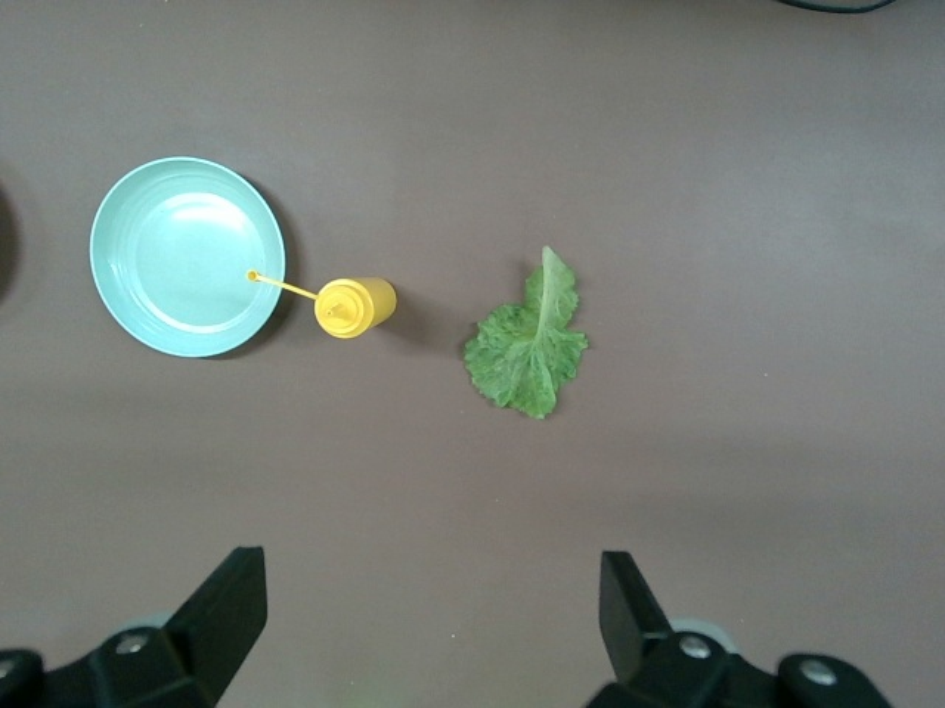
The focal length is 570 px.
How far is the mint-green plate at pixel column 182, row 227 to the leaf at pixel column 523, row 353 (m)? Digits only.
0.374
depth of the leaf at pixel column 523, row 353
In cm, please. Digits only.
59.0
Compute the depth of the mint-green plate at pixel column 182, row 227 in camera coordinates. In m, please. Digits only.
0.585
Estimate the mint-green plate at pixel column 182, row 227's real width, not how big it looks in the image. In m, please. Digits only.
0.197
